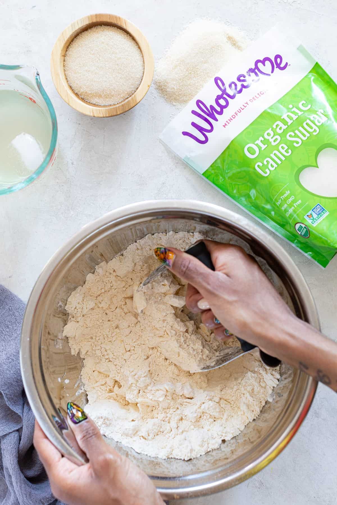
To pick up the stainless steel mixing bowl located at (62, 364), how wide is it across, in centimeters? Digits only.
27.8
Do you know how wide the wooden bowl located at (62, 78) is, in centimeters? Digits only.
10.2
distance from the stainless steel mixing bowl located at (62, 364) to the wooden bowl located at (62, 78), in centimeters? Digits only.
28.5
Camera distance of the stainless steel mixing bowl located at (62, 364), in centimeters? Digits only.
55.4
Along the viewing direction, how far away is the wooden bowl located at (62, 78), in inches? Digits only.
22.0
